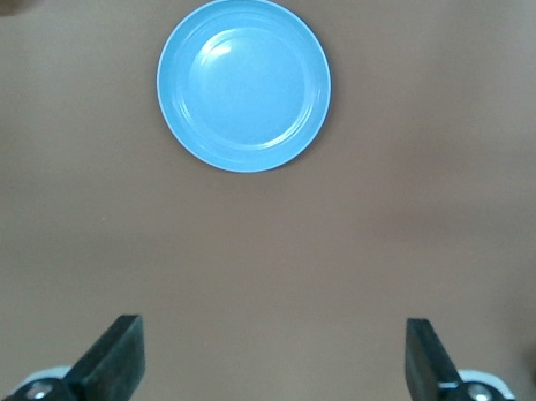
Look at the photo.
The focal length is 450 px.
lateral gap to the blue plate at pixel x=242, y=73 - Left: 6.2 centimetres
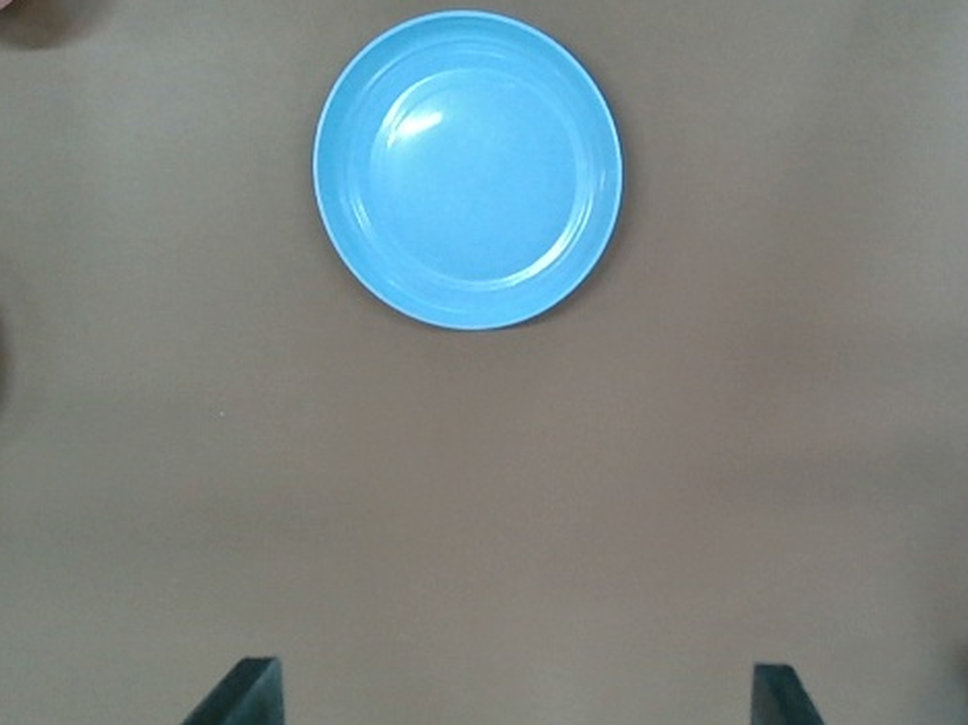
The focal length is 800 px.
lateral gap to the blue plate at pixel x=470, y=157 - Left: 5.6 centimetres
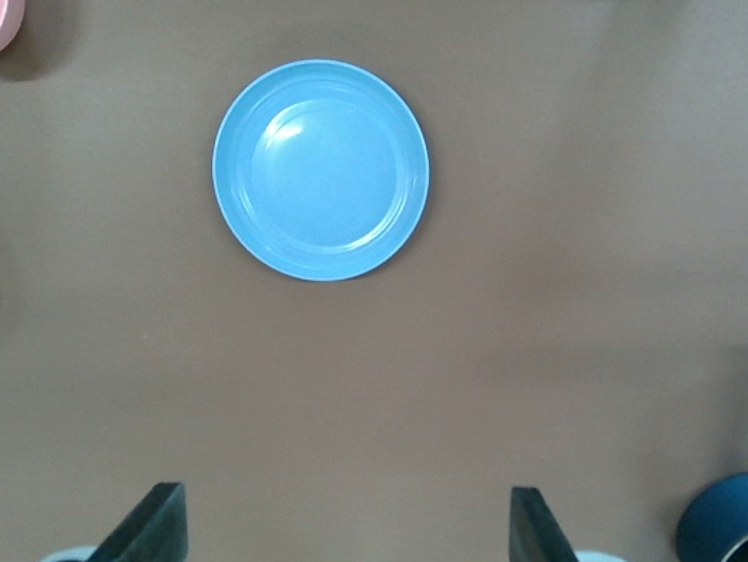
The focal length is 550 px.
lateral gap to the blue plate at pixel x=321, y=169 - Left: 5.0 centimetres
